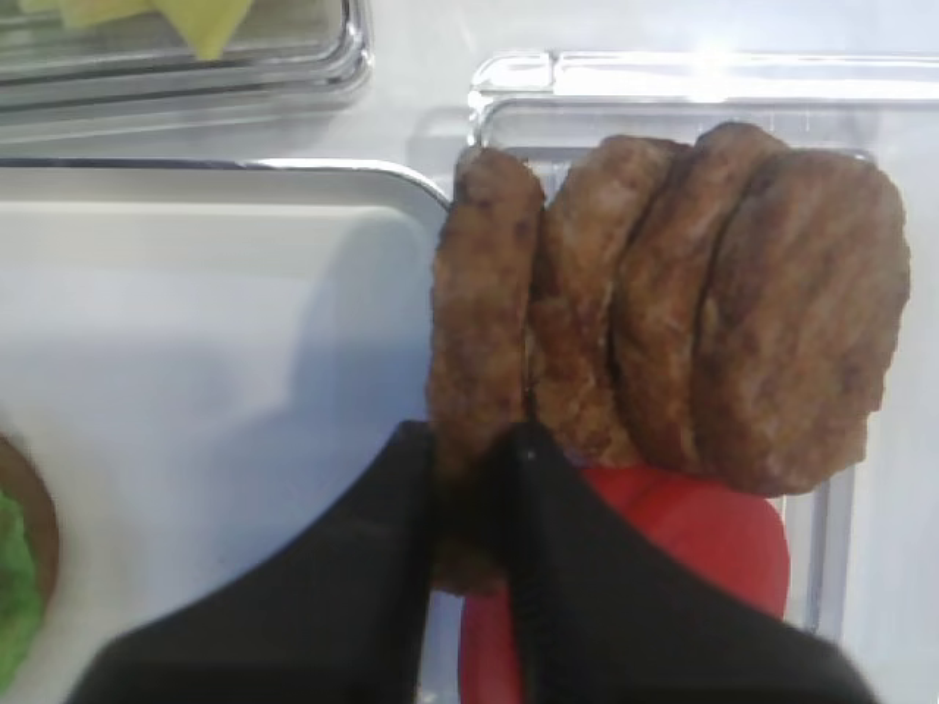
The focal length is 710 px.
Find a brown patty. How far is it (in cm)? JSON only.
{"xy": [807, 297], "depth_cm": 16.4}
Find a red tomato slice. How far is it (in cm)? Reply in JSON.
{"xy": [725, 534], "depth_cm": 19.9}
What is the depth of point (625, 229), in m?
0.156
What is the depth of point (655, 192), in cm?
16.0
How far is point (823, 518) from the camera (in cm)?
23.7
